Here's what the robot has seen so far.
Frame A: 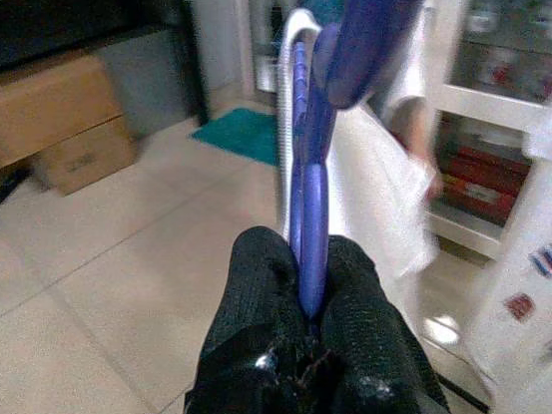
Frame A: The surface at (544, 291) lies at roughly 56.3 centimeters from the camera.
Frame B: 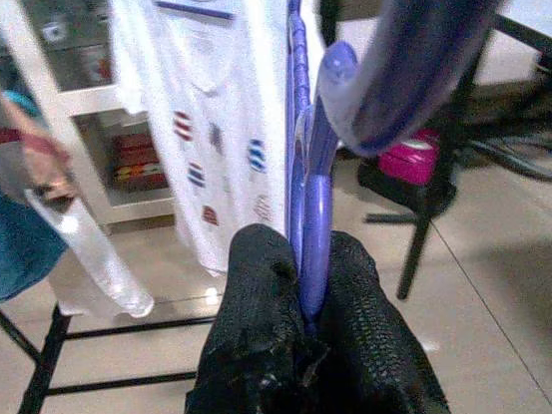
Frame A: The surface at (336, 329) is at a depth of 6.5 centimeters.
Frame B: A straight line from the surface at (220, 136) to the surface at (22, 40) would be 60.3 centimeters long.
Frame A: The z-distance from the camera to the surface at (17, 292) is 110.5 centimeters.
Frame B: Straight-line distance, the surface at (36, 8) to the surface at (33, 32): 8.8 centimeters.
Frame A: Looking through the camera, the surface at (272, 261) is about 7.9 centimeters away.
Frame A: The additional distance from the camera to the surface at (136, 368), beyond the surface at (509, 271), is 28.9 centimeters.
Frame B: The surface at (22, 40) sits 84.3 centimeters from the camera.
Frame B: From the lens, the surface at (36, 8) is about 88.8 centimeters away.
